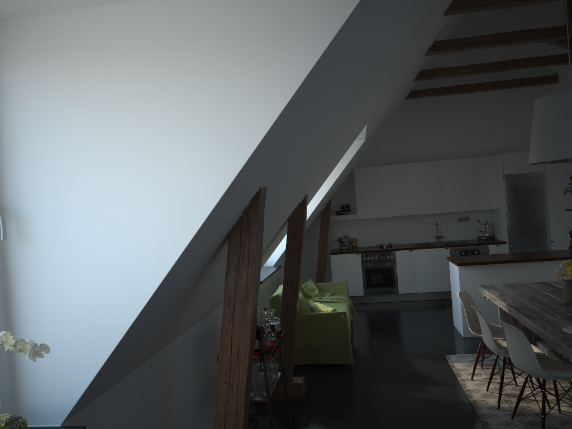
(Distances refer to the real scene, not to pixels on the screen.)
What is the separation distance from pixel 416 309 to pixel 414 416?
3936 mm

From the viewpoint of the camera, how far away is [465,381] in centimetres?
461

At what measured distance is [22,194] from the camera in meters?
1.99

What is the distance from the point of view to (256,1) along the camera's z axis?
1832mm

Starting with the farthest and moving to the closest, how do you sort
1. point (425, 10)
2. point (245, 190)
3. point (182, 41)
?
point (425, 10), point (245, 190), point (182, 41)

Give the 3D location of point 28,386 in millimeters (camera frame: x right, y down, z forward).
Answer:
(-1042, 697, 2003)

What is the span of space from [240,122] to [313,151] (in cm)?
137

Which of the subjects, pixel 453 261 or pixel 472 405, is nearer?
pixel 472 405

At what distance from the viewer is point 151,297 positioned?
1926 mm

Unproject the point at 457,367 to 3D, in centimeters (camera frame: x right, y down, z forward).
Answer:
(173, 154, 499)

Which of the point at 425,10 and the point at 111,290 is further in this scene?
the point at 425,10

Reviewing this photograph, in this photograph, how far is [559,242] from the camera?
804 cm

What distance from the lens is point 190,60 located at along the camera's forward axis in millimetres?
1873

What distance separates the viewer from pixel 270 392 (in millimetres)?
3607

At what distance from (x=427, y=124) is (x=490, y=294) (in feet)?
16.3

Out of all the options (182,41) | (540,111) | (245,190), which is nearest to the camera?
(182,41)

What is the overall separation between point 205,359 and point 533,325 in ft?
7.95

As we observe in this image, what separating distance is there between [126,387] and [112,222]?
3.47ft

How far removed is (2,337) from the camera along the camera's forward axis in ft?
5.40

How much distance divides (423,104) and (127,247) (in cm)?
804

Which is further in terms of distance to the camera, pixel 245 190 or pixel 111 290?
pixel 245 190

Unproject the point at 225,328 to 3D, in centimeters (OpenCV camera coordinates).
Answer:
(-30, 56, 244)

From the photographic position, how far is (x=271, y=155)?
215cm
